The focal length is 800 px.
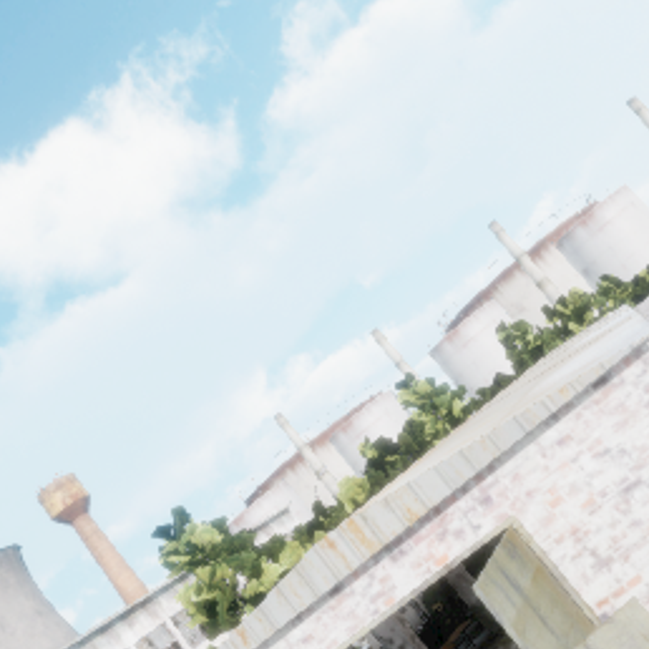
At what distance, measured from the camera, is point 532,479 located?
13.1 metres

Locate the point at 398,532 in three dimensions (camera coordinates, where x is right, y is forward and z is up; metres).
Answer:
(1.31, 13.68, -3.64)

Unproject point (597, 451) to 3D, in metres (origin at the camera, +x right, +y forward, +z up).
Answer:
(4.45, 12.75, -2.11)

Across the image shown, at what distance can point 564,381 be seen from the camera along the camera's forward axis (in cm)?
1391

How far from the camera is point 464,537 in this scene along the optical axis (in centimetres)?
1354

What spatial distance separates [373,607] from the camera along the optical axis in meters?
14.1

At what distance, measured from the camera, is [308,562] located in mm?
14278

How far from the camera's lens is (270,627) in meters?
14.6

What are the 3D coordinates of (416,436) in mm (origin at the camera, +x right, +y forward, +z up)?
(6583, 55944, -8107)

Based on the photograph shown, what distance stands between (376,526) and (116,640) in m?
38.8

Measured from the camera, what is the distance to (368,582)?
14161 mm

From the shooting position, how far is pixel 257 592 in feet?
93.3

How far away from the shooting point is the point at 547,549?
1306cm
